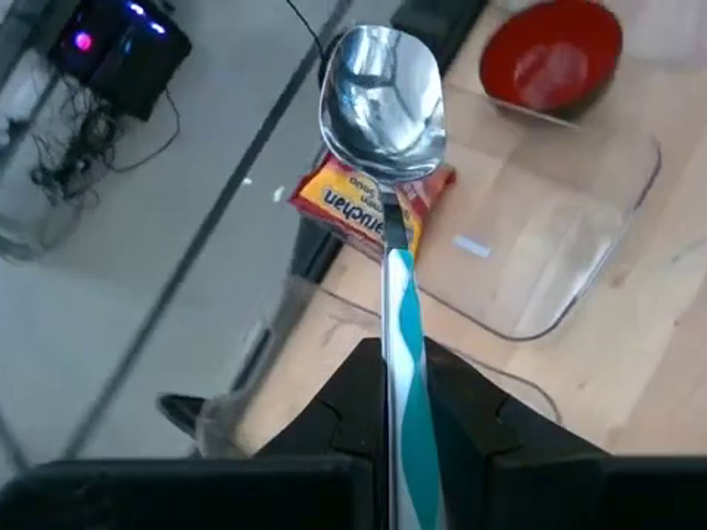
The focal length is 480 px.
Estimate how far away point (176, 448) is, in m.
1.522
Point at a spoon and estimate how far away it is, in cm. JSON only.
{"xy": [385, 119], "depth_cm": 13.1}
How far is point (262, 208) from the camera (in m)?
1.656
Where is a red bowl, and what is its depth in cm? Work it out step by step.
Pixel: (550, 53)
Opposite edges: (480, 58), (617, 58)
Span in the image = 617 - 480 = 137 px
True span ≈ 11.1 cm
Depth = focal length · true span / span in the image = 480 · 11.1 / 137 = 38.9 cm
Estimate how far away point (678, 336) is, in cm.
35.2
